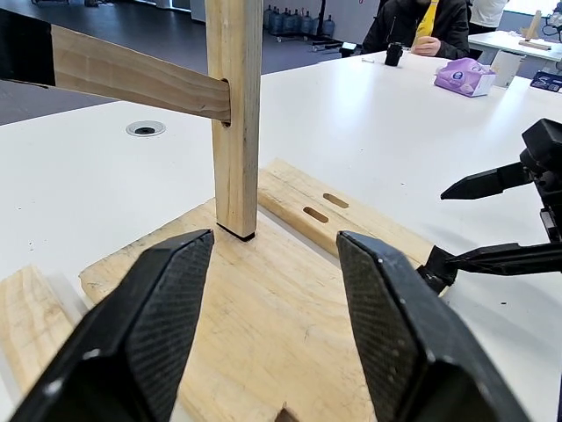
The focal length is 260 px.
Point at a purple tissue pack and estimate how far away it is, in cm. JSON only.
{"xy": [466, 76], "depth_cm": 70.1}
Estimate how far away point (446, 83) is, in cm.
73.9
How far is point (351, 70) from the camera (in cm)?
83.3
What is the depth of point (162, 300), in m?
0.064
